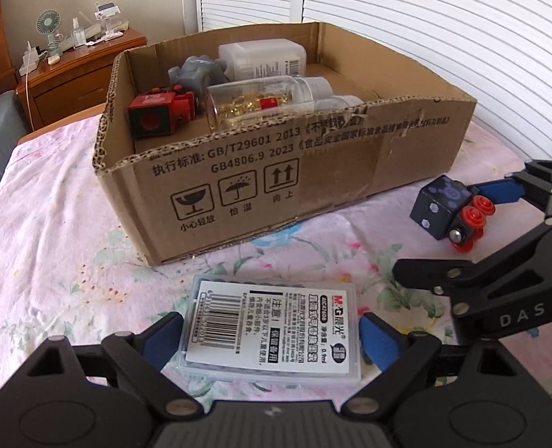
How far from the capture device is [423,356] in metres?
0.076

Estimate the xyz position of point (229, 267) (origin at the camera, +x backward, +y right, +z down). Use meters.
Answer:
(-0.177, -0.027, 0.025)

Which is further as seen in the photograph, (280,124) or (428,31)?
(428,31)

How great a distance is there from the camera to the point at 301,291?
0.511 ft

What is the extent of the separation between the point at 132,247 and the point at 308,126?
0.132m

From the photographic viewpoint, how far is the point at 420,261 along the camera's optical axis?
156 millimetres

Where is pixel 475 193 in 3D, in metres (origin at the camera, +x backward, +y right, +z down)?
(-0.193, 0.148, -0.025)

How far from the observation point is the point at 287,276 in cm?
17.4

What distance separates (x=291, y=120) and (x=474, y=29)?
1.514ft

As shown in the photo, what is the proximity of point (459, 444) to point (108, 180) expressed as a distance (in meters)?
0.149

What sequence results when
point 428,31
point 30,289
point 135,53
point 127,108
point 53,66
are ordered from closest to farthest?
point 30,289 < point 127,108 < point 135,53 < point 428,31 < point 53,66

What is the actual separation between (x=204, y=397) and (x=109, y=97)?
0.199 meters

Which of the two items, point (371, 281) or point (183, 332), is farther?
point (371, 281)

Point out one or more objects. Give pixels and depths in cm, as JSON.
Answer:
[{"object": "cardboard box", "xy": [276, 182], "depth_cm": 16.6}]

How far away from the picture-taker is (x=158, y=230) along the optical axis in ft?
0.505

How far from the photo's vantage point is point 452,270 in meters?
0.129

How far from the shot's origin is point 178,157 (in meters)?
0.128

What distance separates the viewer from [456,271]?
0.126 metres
